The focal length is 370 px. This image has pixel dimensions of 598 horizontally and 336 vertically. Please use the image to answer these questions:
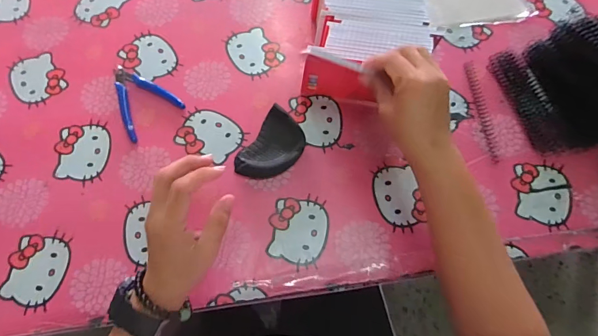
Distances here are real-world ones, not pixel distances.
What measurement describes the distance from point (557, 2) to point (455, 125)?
0.29 metres

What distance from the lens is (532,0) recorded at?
60.7 cm

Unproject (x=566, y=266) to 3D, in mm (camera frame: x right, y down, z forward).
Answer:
(911, 334, 1365)

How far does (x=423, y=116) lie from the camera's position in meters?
0.35

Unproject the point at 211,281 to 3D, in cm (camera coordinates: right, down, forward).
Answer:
(-10.6, 13.5, 44.1)

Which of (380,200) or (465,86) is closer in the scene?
(380,200)

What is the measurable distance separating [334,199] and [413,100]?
18.3 cm

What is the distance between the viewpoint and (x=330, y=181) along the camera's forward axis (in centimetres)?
49.1

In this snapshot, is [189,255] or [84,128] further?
[84,128]

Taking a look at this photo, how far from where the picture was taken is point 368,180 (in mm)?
494

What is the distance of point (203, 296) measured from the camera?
0.44m

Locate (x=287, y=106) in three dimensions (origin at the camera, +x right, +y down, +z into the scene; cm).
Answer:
(-1.7, -8.8, 51.7)

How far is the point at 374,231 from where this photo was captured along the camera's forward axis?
1.562ft

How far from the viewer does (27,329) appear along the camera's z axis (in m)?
0.41

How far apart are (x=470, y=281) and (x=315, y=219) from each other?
181 millimetres

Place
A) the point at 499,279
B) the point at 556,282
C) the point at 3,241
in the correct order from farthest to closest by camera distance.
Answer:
the point at 556,282 > the point at 3,241 > the point at 499,279

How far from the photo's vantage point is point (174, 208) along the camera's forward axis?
0.30m

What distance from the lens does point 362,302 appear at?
0.63 meters

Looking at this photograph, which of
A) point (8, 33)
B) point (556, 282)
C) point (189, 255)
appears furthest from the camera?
point (556, 282)

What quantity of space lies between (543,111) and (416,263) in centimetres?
28.3

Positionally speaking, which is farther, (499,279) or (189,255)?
(499,279)

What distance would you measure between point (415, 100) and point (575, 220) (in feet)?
1.02

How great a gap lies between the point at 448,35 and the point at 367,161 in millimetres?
253
